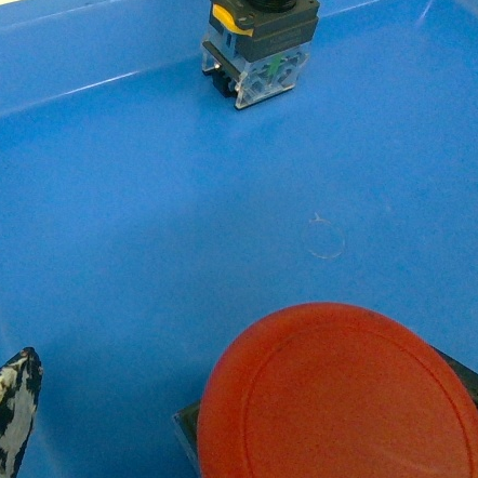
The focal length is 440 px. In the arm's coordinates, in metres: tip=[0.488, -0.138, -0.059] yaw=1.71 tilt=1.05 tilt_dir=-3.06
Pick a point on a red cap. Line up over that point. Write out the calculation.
Red cap: at (348, 414)
Going straight down, the gripper lands at: (222, 361)
Offset right in the image ≈ 0.012 m
Offset up in the image ≈ -0.018 m
Image right, in the arm's axes = (cos(yaw), sin(yaw)) = (cos(1.71), sin(1.71)) = (-0.139, 0.990)
Image up, in the arm's axes = (-sin(yaw), cos(yaw)) = (-0.990, -0.139)
Move = offset right × image right + offset up × image up = 0.012 × (-0.139, 0.990) + (-0.018) × (-0.990, -0.139) = (0.016, 0.014) m
Goal = tip + move = (0.488, -0.138) + (0.016, 0.014) = (0.504, -0.124) m
Distance to move = √(0.016² + 0.014²) = 0.021 m
Lined up already (within 0.02 m)? 0.021 ≥ 0.02, so no
